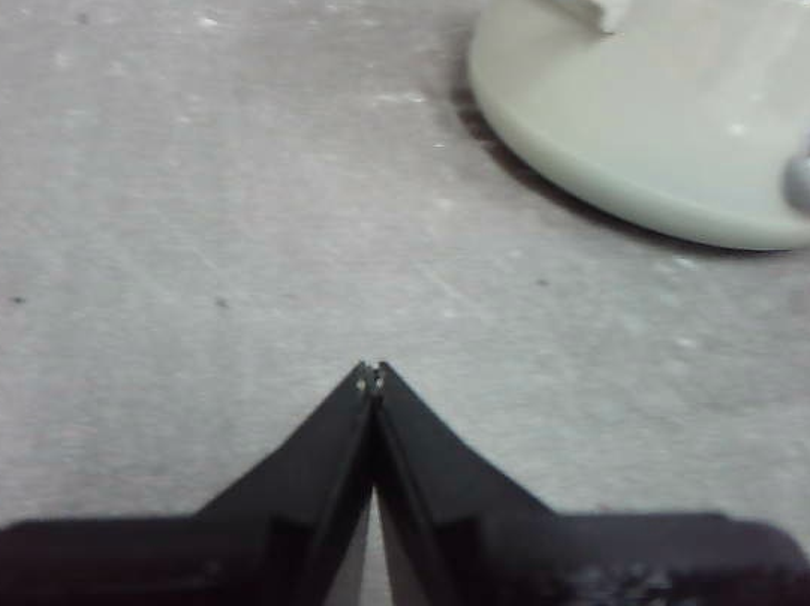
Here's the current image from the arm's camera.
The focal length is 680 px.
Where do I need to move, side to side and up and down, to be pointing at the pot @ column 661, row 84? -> 12.4 cm to the right and 3.5 cm up
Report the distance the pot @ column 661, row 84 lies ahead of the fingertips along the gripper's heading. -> 18.5 cm
